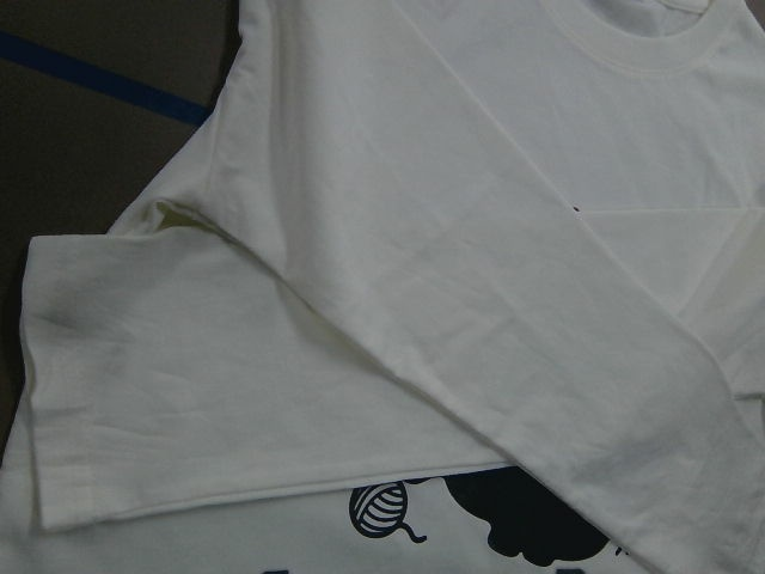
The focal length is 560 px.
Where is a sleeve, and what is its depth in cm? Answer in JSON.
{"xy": [352, 178], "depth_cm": 26.9}
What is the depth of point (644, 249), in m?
0.348
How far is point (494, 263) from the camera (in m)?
0.302
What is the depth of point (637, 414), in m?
0.338
